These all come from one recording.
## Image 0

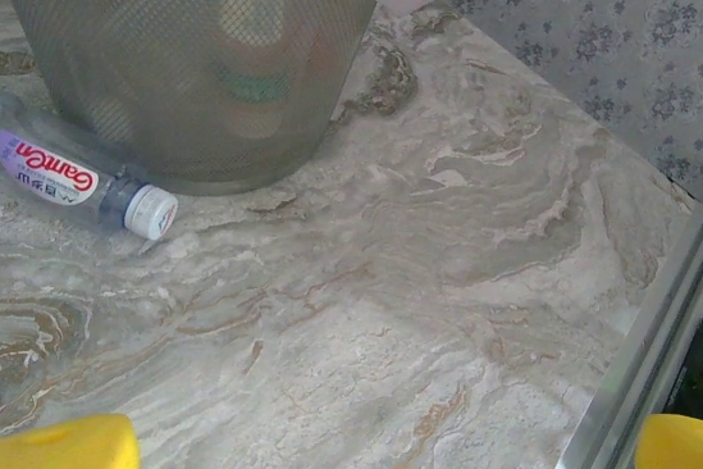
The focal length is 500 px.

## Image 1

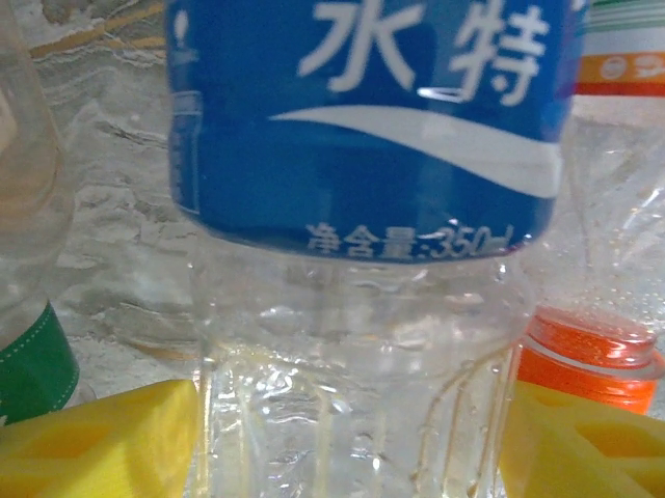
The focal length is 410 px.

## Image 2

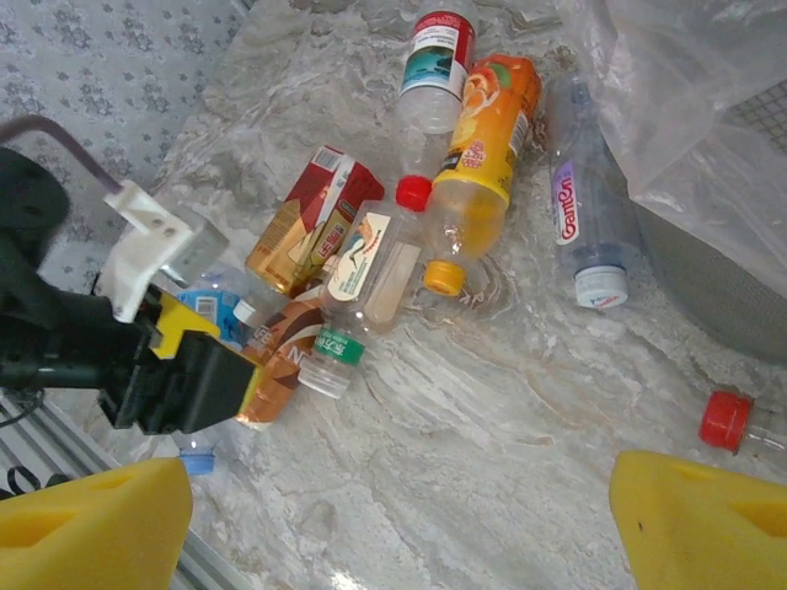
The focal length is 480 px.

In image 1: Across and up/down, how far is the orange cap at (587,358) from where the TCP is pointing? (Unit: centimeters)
5.0 cm to the right, 1.6 cm up
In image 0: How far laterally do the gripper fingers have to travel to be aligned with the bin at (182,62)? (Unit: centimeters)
11.2 cm to the left
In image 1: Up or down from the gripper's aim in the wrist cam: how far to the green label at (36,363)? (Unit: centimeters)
1.9 cm up
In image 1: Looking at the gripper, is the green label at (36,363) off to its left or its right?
left
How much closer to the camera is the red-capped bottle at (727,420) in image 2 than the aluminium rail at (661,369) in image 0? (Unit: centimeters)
16.9 cm
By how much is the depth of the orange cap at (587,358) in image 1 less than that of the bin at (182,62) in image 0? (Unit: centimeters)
19.2 cm
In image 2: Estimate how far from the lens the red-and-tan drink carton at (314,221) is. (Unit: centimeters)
42.4 cm
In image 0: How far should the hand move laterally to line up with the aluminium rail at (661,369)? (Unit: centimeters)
23.1 cm to the right
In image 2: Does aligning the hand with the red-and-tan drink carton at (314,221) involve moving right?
no
